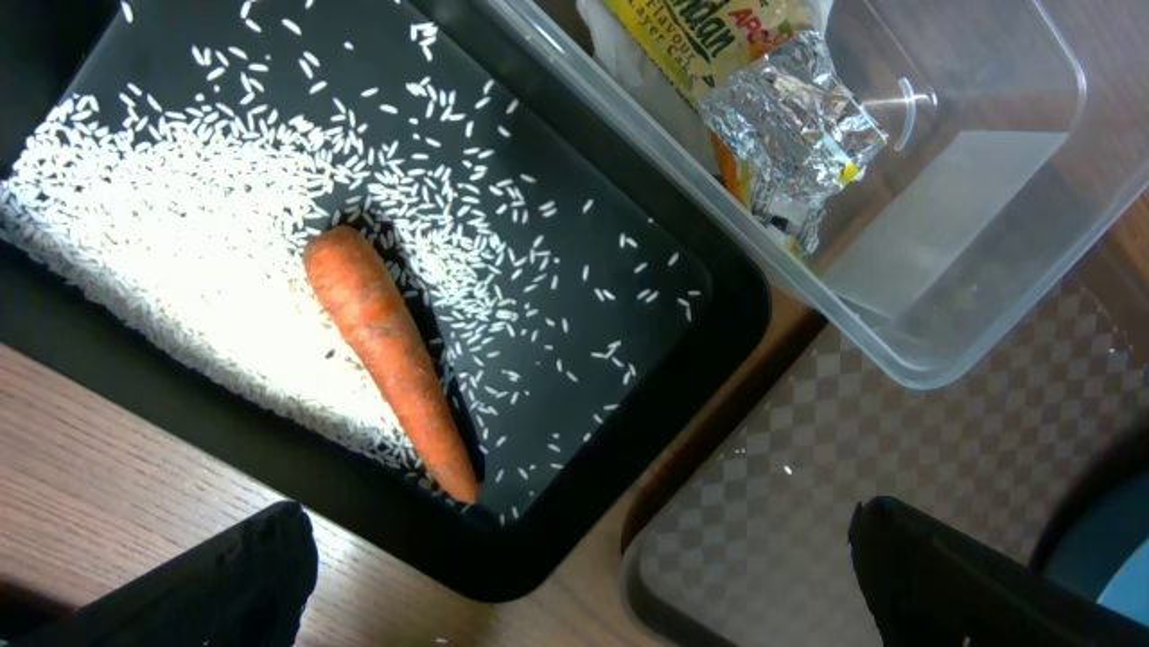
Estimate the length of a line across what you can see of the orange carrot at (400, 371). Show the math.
True size ≈ 13.2 cm
Opposite edges: (325, 234), (471, 500)
Size in pixels = √((471 - 325)² + (500 - 234)²) = 303 px
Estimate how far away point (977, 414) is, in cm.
31.7
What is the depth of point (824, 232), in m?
0.273
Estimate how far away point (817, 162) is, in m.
0.226
